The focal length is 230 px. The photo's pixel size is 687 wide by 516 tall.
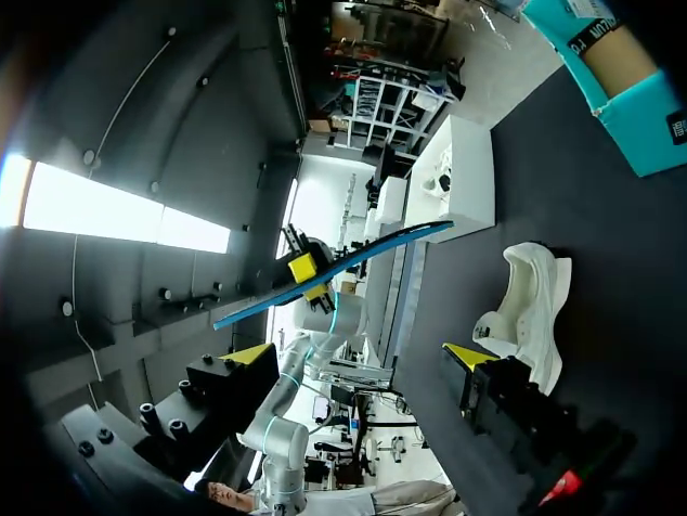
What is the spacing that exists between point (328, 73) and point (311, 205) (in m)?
2.91

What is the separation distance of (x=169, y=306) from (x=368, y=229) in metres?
2.90

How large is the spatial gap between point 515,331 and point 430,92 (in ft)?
11.32

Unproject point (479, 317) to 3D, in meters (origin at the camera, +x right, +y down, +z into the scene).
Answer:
(0.334, 0.145, 0.476)

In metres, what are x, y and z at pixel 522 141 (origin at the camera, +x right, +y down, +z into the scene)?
(0.408, -0.278, 0.353)

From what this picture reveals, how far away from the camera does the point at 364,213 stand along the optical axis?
15.789 feet

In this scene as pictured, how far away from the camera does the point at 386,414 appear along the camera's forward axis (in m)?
3.09

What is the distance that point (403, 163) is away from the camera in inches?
150.44

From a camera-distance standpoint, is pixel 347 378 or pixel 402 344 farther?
pixel 347 378

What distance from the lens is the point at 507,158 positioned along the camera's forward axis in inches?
16.55

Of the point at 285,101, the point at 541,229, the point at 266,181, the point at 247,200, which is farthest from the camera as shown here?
the point at 266,181

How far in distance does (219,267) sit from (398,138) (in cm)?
461.3

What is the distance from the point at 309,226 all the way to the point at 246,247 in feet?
5.05

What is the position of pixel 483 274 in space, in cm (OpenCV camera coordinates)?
(35.2, 4.1, 49.5)

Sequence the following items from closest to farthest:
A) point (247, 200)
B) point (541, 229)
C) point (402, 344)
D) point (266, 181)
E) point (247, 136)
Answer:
point (541, 229) → point (402, 344) → point (247, 136) → point (247, 200) → point (266, 181)

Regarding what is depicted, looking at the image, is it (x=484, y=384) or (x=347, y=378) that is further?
(x=347, y=378)

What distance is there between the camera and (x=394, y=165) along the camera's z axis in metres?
3.87

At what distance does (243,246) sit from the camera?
15.677 feet

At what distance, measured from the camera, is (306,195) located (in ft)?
16.38

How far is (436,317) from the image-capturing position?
0.73m

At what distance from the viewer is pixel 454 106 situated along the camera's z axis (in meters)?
2.41

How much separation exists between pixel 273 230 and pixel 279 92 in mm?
2921
